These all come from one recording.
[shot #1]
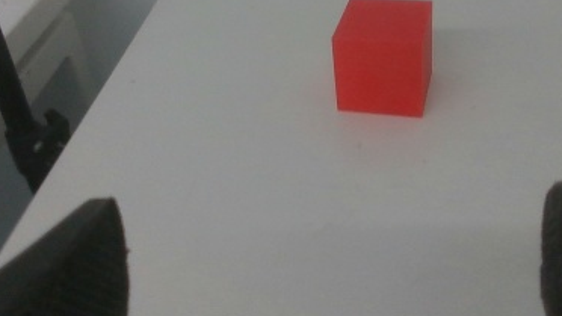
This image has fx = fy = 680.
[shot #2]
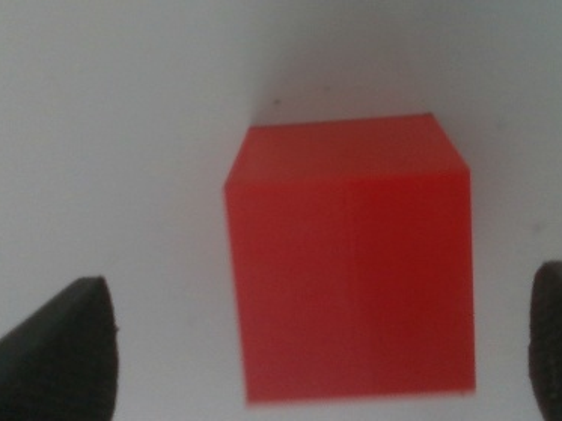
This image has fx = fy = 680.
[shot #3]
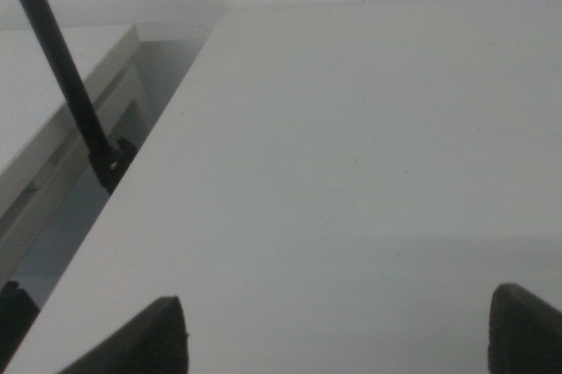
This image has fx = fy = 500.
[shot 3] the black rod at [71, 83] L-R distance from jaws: 21.7 cm left
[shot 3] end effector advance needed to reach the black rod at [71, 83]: 33.4 cm
